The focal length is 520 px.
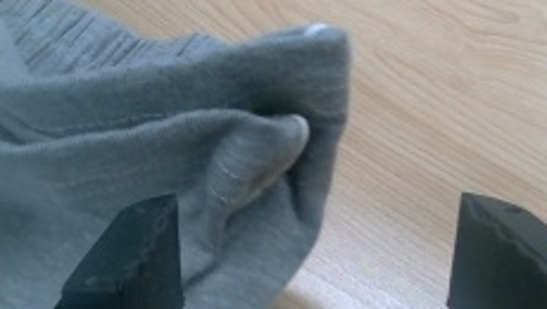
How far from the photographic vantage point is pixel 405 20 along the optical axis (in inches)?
9.53

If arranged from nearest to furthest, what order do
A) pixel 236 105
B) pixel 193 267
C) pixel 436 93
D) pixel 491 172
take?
pixel 236 105 → pixel 193 267 → pixel 491 172 → pixel 436 93

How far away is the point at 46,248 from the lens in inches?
7.21

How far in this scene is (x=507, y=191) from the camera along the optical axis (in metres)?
0.19

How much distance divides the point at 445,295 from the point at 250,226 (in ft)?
0.23

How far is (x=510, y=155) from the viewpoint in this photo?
0.655ft

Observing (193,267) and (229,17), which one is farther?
(229,17)

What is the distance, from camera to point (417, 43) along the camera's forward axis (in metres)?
0.23

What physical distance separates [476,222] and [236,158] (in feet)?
0.23

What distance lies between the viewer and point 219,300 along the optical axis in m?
0.16

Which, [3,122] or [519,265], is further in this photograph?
[3,122]

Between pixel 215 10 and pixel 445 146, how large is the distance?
0.13 meters

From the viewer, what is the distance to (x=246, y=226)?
16.7 centimetres

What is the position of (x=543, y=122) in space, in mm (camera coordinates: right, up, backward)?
(107, 12, -207)

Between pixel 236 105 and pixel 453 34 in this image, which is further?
pixel 453 34

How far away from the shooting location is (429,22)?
24.0 cm

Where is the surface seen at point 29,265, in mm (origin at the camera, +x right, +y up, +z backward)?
(-87, -40, -181)

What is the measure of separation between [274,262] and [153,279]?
0.09 meters

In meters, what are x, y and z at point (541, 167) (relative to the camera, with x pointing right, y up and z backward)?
(0.101, -0.005, -0.196)

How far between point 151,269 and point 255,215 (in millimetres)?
89

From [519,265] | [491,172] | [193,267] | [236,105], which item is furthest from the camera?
[491,172]

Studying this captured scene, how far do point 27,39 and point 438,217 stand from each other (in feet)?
0.62

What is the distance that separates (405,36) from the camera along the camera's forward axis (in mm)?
237
